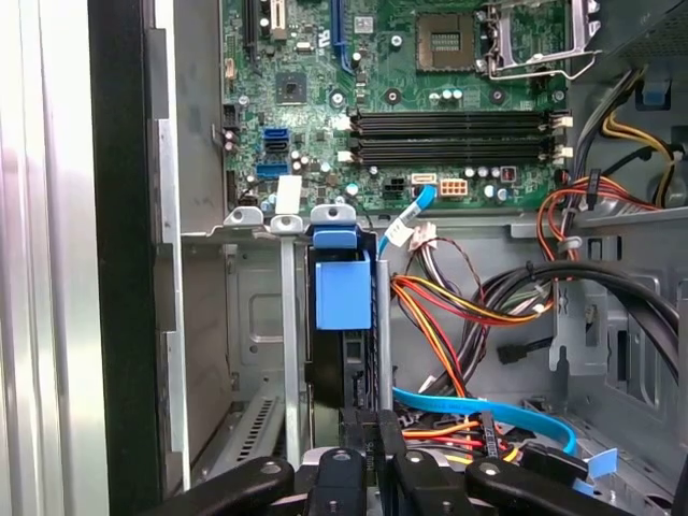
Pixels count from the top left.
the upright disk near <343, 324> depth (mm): 165
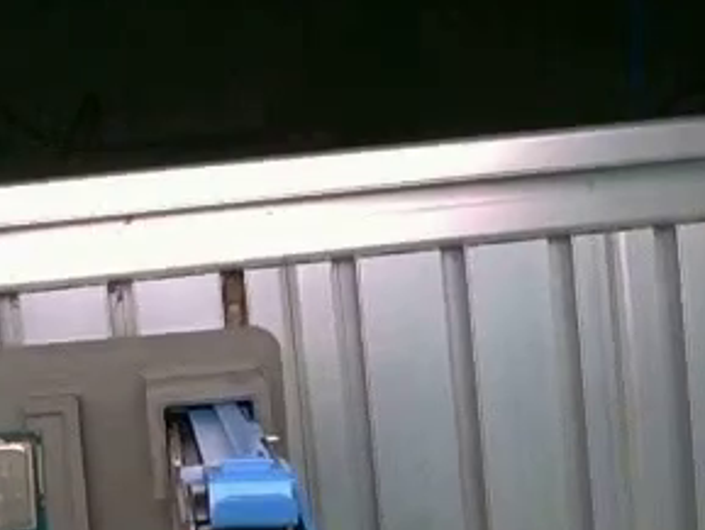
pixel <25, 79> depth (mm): 1117
